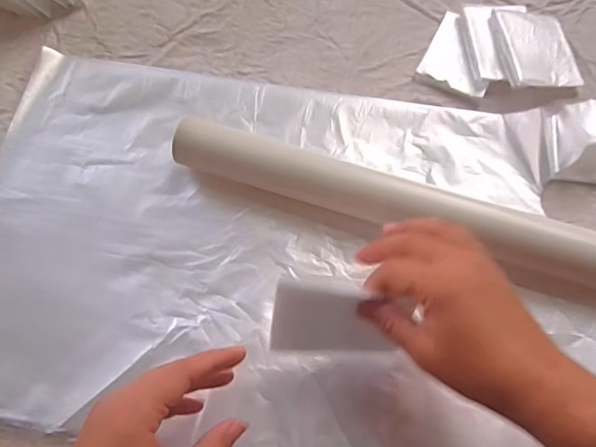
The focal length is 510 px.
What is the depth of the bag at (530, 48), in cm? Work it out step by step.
Edges: (492, 10), (583, 85)
Physical size ≈ 10.3 cm
Size in the image = sqrt((583 - 492)^2 + (85 - 10)^2) = 118 px
Distance = focal length * physical size / size in the image = 510 * 10.3 / 118 = 44.5 cm
